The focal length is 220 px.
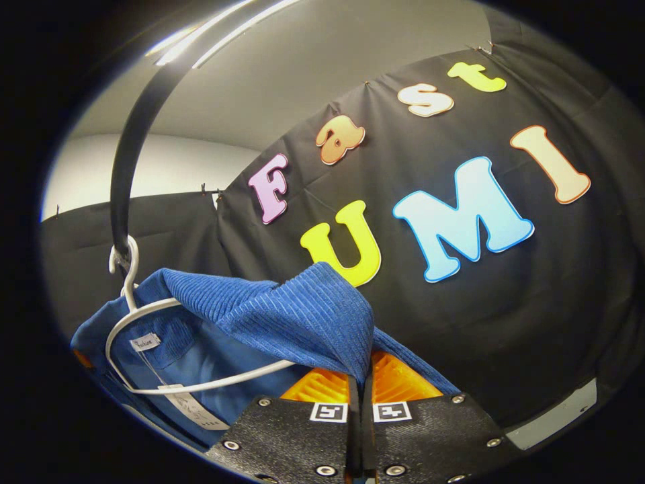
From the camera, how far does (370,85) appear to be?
0.70m

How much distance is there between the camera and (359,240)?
2.341 ft

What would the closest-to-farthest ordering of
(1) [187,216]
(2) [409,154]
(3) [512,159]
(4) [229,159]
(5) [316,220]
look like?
(3) [512,159], (2) [409,154], (5) [316,220], (1) [187,216], (4) [229,159]

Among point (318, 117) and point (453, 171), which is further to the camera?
point (318, 117)

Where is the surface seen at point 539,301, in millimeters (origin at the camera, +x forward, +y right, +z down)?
(352, 616, 198)

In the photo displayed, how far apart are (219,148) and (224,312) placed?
2678 millimetres

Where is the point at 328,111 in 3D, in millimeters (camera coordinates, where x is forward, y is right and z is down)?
(830, -2, -689)

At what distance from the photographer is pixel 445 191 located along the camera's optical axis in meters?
0.54

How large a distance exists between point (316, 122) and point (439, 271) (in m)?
0.89

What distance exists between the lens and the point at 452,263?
20.92 inches

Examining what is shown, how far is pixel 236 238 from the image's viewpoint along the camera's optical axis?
107.4 cm

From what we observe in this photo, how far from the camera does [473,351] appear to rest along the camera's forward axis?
475mm

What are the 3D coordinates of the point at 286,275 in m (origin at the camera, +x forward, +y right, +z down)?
(0.874, -0.152, 0.154)

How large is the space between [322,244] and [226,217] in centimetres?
67.4

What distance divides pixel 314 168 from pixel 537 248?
876 millimetres

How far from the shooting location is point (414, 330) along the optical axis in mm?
584

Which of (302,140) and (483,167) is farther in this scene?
(302,140)

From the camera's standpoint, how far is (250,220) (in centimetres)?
105.0

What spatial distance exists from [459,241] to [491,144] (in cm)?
37.9

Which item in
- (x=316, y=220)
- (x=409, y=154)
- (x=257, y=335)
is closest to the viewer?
(x=257, y=335)

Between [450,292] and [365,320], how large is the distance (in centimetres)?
55.3

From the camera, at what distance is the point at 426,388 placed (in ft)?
0.23

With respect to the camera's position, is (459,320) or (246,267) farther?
(246,267)
